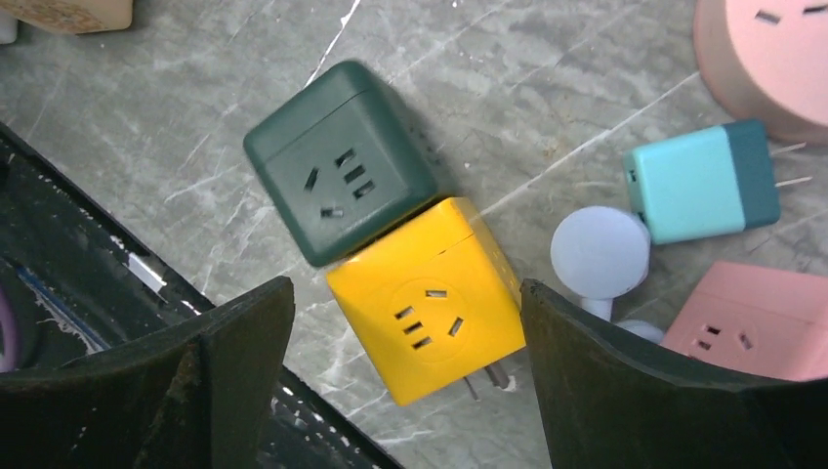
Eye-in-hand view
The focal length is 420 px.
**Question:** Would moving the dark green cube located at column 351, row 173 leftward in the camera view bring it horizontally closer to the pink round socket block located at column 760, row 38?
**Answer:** no

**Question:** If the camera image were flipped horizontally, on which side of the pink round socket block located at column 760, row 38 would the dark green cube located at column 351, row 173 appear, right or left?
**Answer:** right

